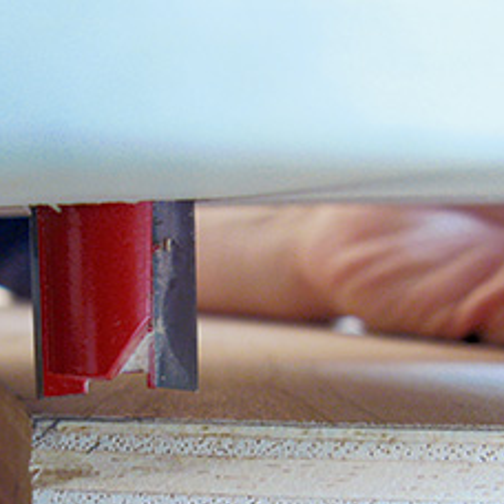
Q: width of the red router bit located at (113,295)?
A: 1.8 centimeters
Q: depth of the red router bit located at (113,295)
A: 17.4 centimeters
